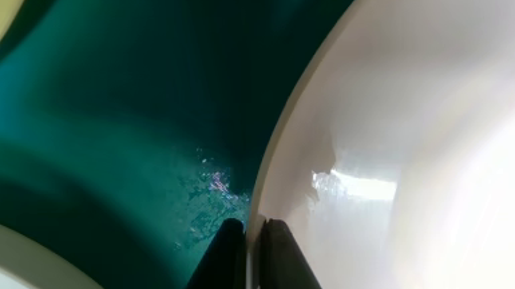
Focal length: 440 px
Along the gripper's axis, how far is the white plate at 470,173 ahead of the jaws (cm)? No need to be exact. 1 cm
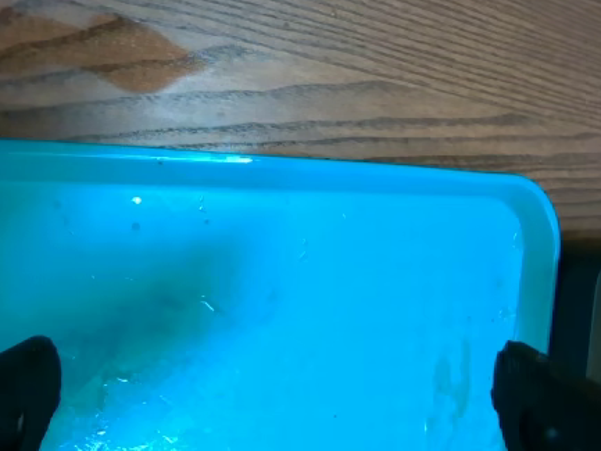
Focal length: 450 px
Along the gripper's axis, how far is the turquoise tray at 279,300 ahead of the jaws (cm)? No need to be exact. 11 cm
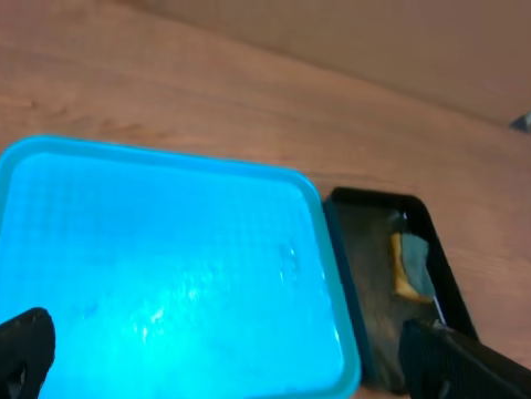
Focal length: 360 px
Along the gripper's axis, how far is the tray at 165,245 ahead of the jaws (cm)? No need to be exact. 28 cm
